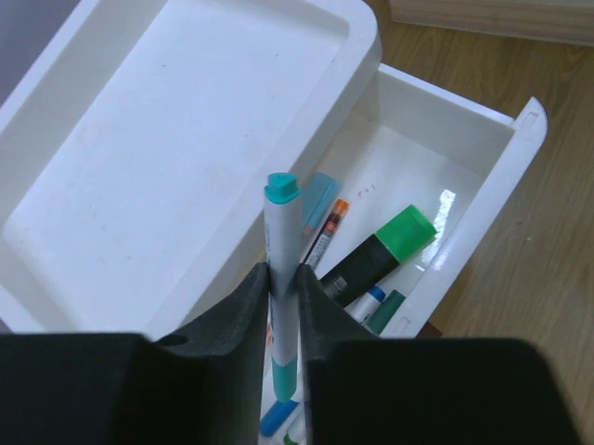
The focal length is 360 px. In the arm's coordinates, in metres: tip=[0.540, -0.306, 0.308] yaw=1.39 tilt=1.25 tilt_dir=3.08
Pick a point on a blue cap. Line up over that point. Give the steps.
Blue cap: pixel (376, 292)
Spot straight below the gripper: (283, 272)
Gap right in the image: about 0.023 m
Gap up in the image: about 0.007 m, after correcting for the viewing angle (in raw pixels, the point is below the landing spot)
Image right, in the arm's axes = (cos(yaw), sin(yaw)) = (cos(1.39), sin(1.39)) = (0.180, 0.984)
Image up, in the arm's axes = (-sin(yaw), cos(yaw)) = (-0.984, 0.180)
Move = gap right * image right + gap up * image up = 0.023 * (0.180, 0.984) + 0.007 * (-0.984, 0.180) = (-0.003, 0.024) m
Goal = tip + move = (0.540, -0.306) + (-0.003, 0.024) = (0.537, -0.282) m
Length of the move = sqrt((-0.003)^2 + 0.024^2) = 0.024 m
Lined up before moving (within 0.02 m)? 0.024 >= 0.02, so no
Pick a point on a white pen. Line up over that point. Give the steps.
White pen: pixel (283, 227)
Spot straight below the gripper: (283, 272)
Gap right in the image: about 0.009 m
Gap up in the image: about 0.010 m
Image right, in the arm's axes = (cos(yaw), sin(yaw)) = (cos(1.39), sin(1.39)) = (0.180, 0.984)
Image up, in the arm's axes = (-sin(yaw), cos(yaw)) = (-0.984, 0.180)
Move = gap right * image right + gap up * image up = 0.009 * (0.180, 0.984) + 0.010 * (-0.984, 0.180) = (-0.008, 0.011) m
Goal = tip + move = (0.540, -0.306) + (-0.008, 0.011) = (0.532, -0.295) m
Length of the move = sqrt((-0.008)^2 + 0.011^2) = 0.014 m
Lined up before moving (within 0.02 m)? 0.014 < 0.02, so yes
